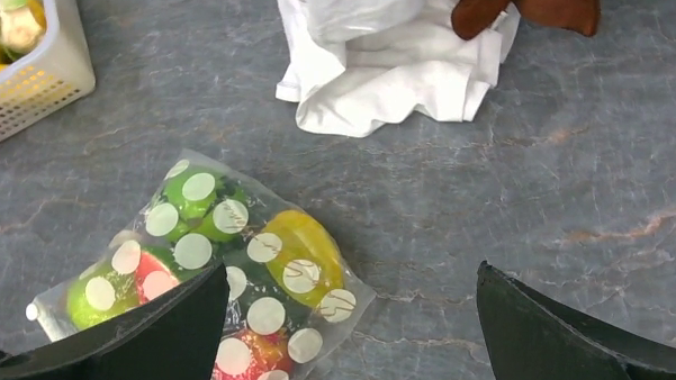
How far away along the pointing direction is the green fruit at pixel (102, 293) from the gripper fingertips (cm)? 11 centimeters
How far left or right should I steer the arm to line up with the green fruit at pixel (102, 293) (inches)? 8 inches to the left
